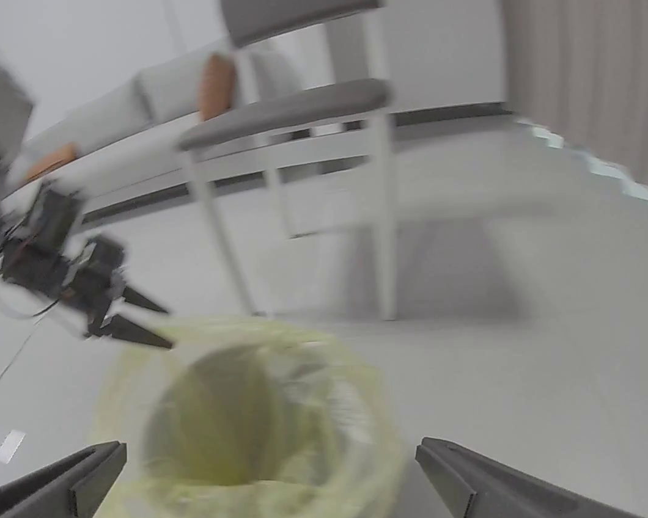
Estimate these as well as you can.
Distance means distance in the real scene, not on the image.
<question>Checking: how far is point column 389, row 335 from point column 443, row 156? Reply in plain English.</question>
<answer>3.7 ft or so.</answer>
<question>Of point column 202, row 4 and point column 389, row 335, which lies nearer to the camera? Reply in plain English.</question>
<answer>Closer: point column 389, row 335</answer>
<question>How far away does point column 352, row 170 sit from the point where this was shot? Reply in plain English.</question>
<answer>Approximately 4.9 ft.</answer>
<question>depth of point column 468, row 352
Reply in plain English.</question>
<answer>That's 1.9 ft.</answer>
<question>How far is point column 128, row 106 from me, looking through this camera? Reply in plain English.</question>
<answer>Point column 128, row 106 sits about 5.6 ft away.</answer>
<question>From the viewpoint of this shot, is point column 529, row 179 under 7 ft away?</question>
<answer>yep</answer>
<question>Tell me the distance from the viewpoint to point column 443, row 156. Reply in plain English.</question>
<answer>4.8 ft or so.</answer>
